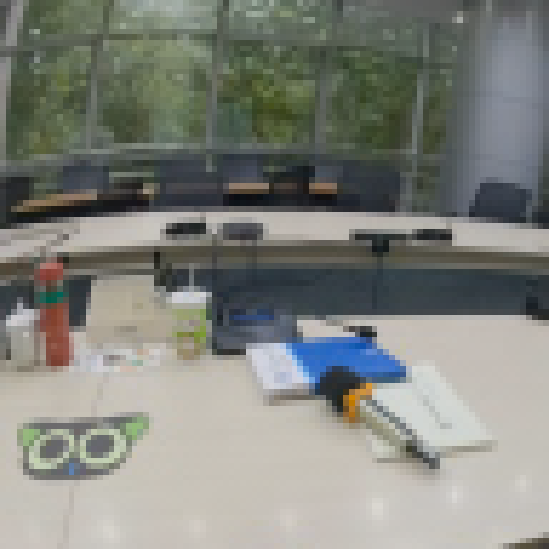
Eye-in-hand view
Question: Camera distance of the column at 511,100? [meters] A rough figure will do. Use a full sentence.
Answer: Seen from the camera, the column at 511,100 lies at a depth of 3.97m.

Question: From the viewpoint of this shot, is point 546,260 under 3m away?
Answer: yes

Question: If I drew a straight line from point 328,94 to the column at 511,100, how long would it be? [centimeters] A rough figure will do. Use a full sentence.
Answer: Between point 328,94 and the column at 511,100, the distance is 231cm.

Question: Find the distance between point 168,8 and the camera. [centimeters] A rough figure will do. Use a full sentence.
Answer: The range from the camera to point 168,8 is 499cm.

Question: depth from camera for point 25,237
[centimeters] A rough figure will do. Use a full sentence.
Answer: The distance from the camera to point 25,237 is 247cm.

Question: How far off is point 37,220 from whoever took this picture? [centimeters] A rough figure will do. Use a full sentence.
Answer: Point 37,220 has a depth from the camera of 375cm.

